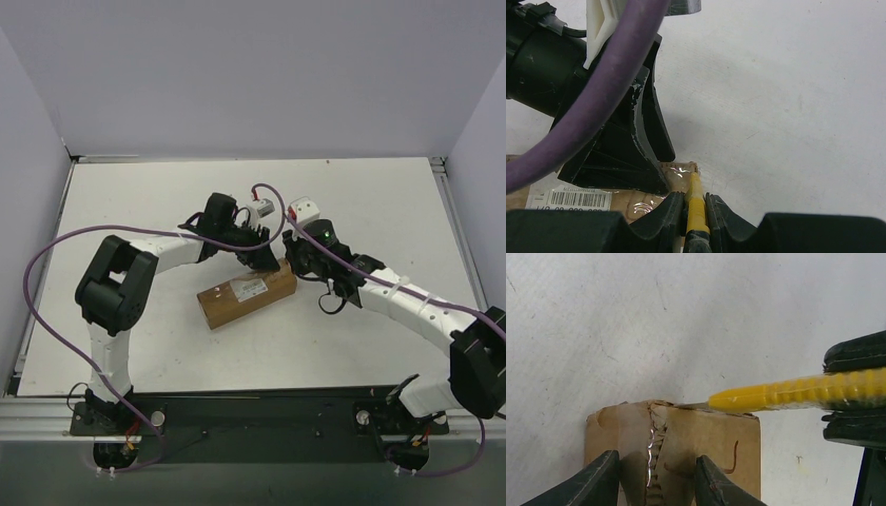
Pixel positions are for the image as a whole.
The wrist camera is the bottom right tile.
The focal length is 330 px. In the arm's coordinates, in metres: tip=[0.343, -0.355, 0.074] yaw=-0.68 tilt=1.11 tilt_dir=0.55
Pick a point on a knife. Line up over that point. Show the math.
Knife: at (796, 392)
Where the gripper would land: (655, 461)
Error right in the image ≈ 0.015 m
Error up in the image ≈ 0.023 m
Image right, in the arm's axes = (cos(yaw), sin(yaw)) = (cos(-0.68), sin(-0.68)) = (0.778, -0.629)
Image up, in the arm's axes = (-sin(yaw), cos(yaw)) = (0.629, 0.778)
Move = error right × image right + error up × image up = 0.015 × (0.778, -0.629) + 0.023 × (0.629, 0.778) = (0.026, 0.008) m
Target = tip + move = (0.343, -0.355) + (0.026, 0.008) = (0.369, -0.347) m
Distance to move = √(0.026² + 0.008²) = 0.027 m
Lined up to begin with (within 0.02 m)? 0.027 ≥ 0.02, so no
